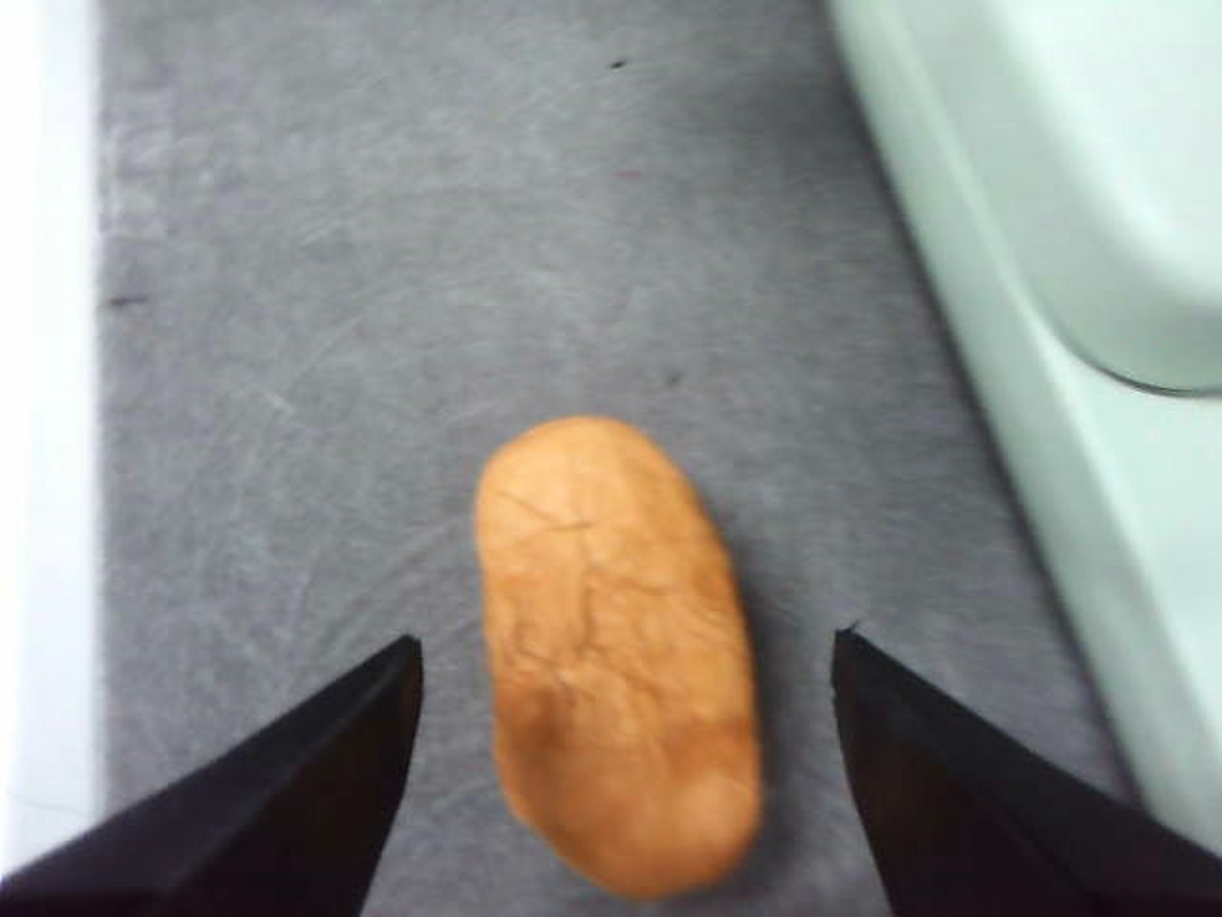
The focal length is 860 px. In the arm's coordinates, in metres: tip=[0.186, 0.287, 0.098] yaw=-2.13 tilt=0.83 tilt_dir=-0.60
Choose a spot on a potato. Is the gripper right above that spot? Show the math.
Potato: at (615, 652)
Where the gripper would land: (623, 694)
Error right in the image ~ -0.001 m
Error up in the image ~ 0.006 m
Image right, in the arm's axes = (cos(yaw), sin(yaw)) = (cos(-2.13), sin(-2.13)) = (-0.531, -0.848)
Image up, in the arm's axes = (-sin(yaw), cos(yaw)) = (0.848, -0.531)
Move = error right * image right + error up * image up = -0.001 * (-0.531, -0.848) + 0.006 * (0.848, -0.531) = (0.006, -0.002) m
Target = tip + move = (0.186, 0.287) + (0.006, -0.002) = (0.192, 0.285) m
Distance to move = sqrt(0.006**2 + (-0.002)**2) = 0.006 m
Lined up (within 0.02 m)? 0.006 < 0.02, so yes
